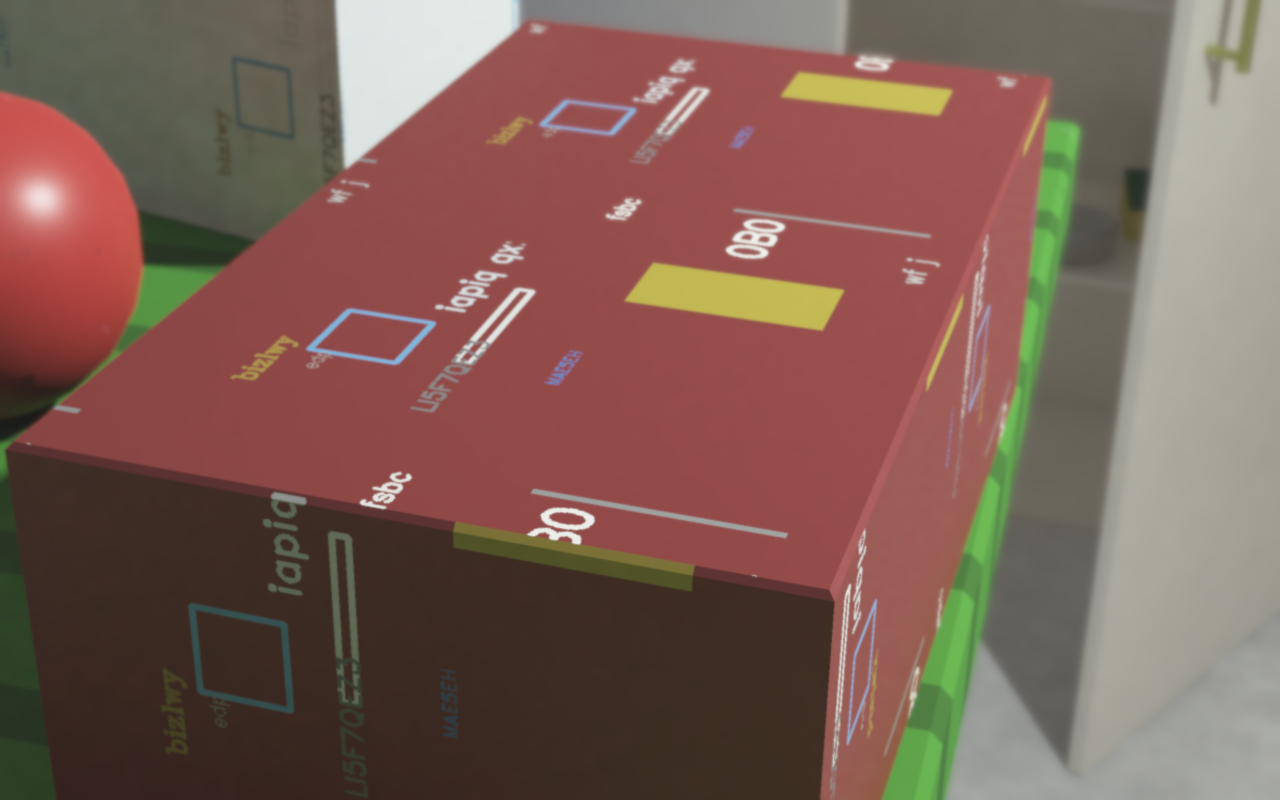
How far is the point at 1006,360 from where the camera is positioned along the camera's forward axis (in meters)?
0.36

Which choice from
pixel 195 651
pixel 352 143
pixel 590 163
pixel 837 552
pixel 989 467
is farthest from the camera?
pixel 352 143

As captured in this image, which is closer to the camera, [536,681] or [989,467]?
[536,681]

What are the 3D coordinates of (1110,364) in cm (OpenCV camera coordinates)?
(53.9, -4.1, 233.8)

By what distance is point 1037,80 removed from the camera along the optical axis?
0.36 m

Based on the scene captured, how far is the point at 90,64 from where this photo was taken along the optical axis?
1.486 ft

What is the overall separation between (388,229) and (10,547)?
0.307ft

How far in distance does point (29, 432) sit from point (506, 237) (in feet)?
0.26

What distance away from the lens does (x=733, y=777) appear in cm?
22.8

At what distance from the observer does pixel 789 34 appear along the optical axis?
1844 mm

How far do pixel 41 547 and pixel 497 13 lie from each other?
9.80 inches

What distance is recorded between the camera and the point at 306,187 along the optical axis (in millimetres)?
436

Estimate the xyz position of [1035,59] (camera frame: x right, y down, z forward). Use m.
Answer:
(0.428, -0.368, 2.210)

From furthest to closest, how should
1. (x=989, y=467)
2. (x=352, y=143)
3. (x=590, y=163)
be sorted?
(x=352, y=143), (x=989, y=467), (x=590, y=163)

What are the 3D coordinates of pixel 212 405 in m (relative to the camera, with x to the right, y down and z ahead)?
(-0.052, 0.001, 0.248)

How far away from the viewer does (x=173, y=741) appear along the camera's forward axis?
0.25 m

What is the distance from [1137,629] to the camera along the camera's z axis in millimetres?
1766

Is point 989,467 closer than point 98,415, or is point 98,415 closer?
point 98,415

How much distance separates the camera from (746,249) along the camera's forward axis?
29.2 cm

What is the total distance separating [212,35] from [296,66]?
2.2cm

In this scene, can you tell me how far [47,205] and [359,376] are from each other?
11.9cm

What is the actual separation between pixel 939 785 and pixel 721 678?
0.309ft

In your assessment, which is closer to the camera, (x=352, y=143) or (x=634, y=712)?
(x=634, y=712)
